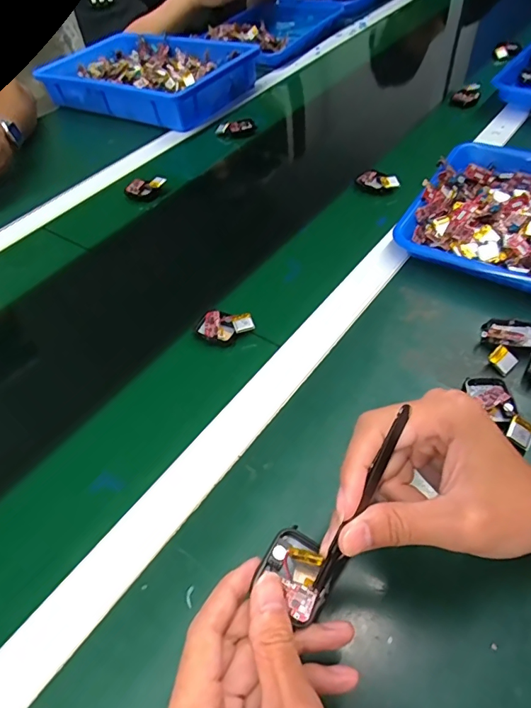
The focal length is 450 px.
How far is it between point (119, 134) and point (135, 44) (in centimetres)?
31.2

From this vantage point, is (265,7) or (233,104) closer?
(233,104)

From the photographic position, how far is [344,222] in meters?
0.55

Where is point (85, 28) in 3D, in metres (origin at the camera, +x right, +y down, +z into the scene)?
(-0.415, -0.749, 1.037)

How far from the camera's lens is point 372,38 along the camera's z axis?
169.0cm

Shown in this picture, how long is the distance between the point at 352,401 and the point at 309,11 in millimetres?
1102

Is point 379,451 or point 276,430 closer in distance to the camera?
point 379,451

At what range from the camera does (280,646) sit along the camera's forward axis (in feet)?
0.70

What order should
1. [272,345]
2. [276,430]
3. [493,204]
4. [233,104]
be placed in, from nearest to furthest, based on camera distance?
[276,430] < [272,345] < [493,204] < [233,104]

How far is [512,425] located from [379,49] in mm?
1845

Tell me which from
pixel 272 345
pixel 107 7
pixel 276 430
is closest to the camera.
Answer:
pixel 276 430

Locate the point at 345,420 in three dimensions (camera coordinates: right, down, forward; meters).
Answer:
(0.068, 0.057, 0.383)

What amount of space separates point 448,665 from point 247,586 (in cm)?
14.2

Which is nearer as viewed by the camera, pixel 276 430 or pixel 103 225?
pixel 276 430

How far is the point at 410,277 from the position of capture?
48.5 centimetres

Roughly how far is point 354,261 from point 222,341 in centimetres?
20.7

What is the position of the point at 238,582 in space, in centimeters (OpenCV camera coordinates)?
(-1.4, 12.0, 23.7)

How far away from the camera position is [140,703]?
0.876 feet

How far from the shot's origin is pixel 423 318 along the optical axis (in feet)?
1.47

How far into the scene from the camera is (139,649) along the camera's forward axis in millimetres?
285

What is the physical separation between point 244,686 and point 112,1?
1.27 metres

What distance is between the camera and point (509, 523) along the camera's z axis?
21.8 cm

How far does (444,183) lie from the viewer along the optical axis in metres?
0.53
